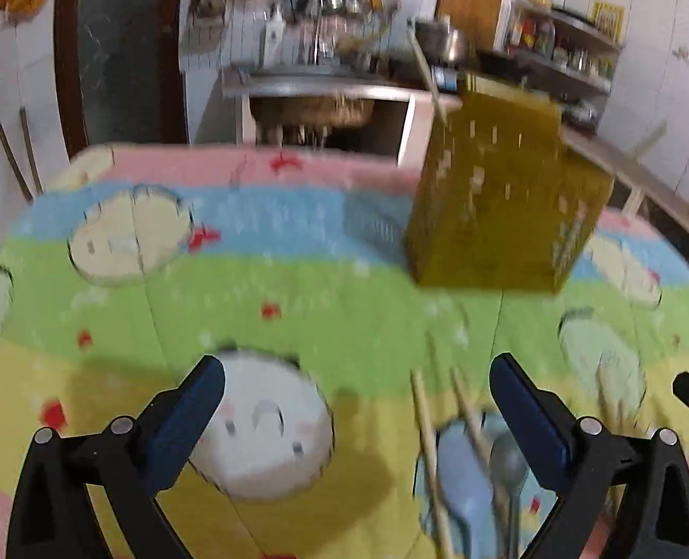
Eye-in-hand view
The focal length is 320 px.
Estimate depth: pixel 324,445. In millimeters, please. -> 164 millimeters.
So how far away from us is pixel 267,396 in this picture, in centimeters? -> 18.0 centimeters.
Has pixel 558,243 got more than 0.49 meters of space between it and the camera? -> No.
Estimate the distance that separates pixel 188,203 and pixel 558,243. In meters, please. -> 0.353 meters.
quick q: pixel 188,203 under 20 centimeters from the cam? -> No.
